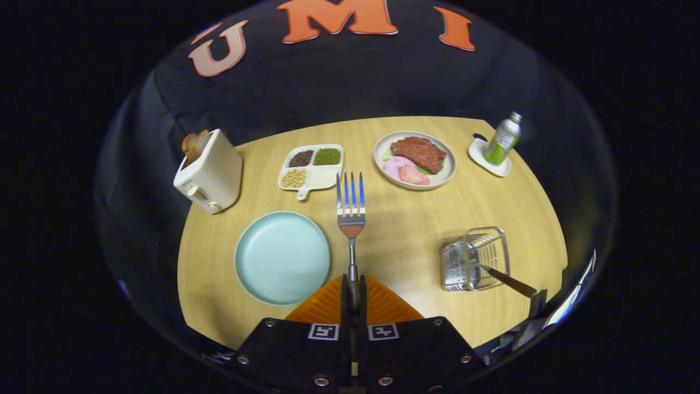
- What's the length of the vector from the tabletop @ column 405, row 218 to the pale blue plate @ column 282, row 257?
A) 86.6 cm B) 46.7 cm C) 25.2 cm D) 160.5 cm
- C
- What's the length of the vector from the point at column 500, row 214 to the point at column 294, row 166?
A) 123.0 cm B) 80.1 cm C) 33.9 cm D) 52.1 cm
- D
- What's the length of the vector from the point at column 391, row 253 to the point at column 299, row 266?
A) 16.9 cm B) 1.9 cm C) 4.0 cm D) 8.2 cm
- A
